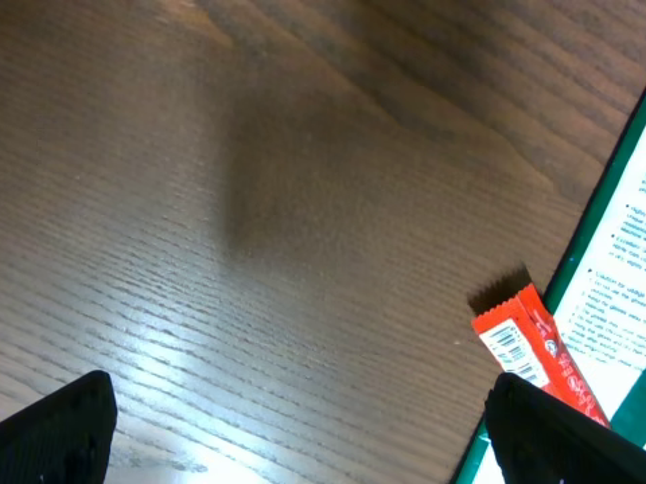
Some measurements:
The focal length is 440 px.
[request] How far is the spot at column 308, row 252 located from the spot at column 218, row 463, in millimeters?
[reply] 109 millimeters
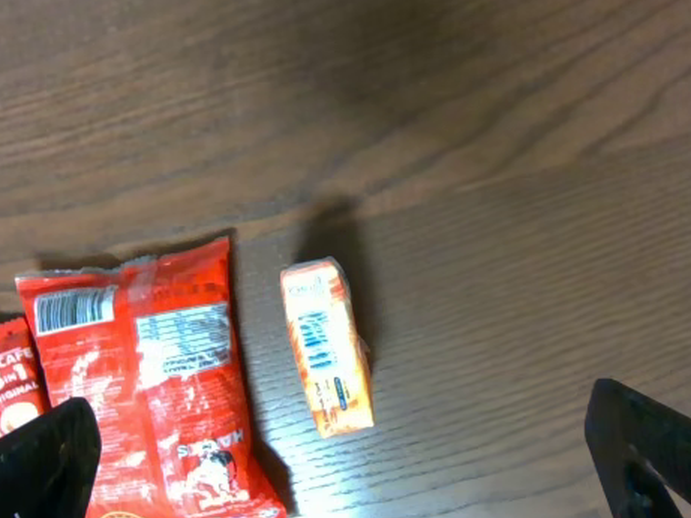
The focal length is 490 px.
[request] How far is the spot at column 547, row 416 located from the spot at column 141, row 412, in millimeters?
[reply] 207 millimeters
